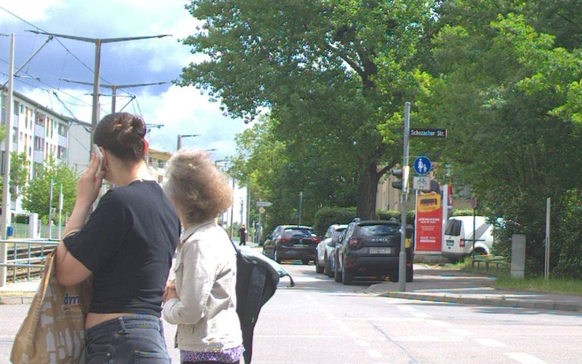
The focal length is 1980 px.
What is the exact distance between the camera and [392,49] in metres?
79.1

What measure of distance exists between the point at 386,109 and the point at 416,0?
4.51m

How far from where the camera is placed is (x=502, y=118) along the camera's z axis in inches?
1755

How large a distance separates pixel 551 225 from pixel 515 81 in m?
4.09

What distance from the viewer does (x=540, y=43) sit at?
4237cm

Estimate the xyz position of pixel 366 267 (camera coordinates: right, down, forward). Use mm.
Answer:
(1932, 2174, 50322)

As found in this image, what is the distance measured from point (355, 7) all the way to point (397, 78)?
10.9 feet

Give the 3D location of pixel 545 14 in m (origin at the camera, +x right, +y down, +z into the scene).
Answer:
(6.48, -4.25, 50.35)

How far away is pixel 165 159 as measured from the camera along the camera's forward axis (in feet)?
21.2

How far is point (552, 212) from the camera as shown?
47.7m

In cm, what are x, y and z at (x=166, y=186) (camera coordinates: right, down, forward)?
(-41, 1, 653)

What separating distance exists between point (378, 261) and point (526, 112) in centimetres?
732

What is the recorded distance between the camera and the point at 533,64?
4797cm

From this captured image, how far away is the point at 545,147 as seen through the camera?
5049 centimetres

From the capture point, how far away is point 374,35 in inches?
3132

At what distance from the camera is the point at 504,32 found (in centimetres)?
5225
